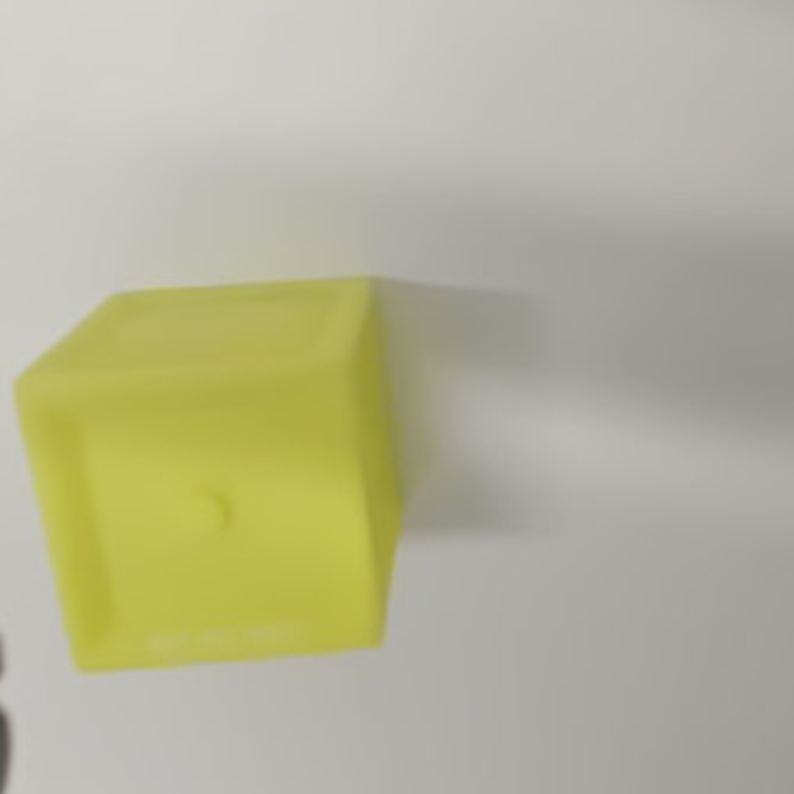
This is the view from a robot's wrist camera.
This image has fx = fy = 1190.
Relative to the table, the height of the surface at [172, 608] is 0.05 meters.
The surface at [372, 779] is 0.00 meters above the table.
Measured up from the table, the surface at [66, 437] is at 0.05 meters.
